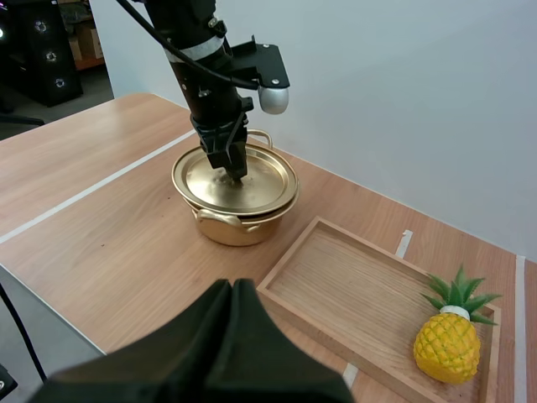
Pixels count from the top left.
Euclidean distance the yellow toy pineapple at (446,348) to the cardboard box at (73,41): 106 inches
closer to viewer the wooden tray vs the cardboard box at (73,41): the wooden tray
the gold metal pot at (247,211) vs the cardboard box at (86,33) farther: the cardboard box
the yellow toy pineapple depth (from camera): 12 inches
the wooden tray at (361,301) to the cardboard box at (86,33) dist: 102 inches
